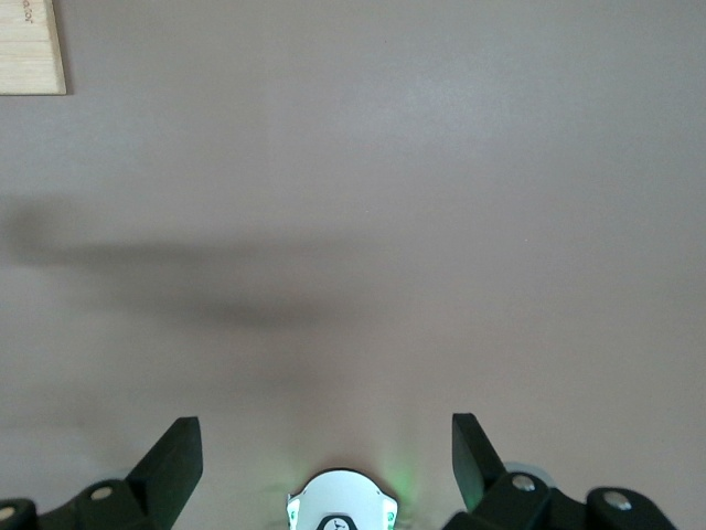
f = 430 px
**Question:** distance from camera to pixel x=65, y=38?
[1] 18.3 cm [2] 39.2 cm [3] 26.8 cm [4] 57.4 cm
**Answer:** [4] 57.4 cm

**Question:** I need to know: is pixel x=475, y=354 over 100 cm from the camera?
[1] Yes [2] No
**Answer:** [2] No

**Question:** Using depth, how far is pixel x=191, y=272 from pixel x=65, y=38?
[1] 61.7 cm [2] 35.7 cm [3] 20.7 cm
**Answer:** [2] 35.7 cm

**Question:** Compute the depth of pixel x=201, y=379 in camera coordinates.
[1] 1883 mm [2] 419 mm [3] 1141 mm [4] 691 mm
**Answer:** [4] 691 mm

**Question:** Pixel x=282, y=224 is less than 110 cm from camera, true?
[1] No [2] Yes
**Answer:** [2] Yes

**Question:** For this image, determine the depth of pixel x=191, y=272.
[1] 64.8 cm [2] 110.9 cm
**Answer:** [1] 64.8 cm

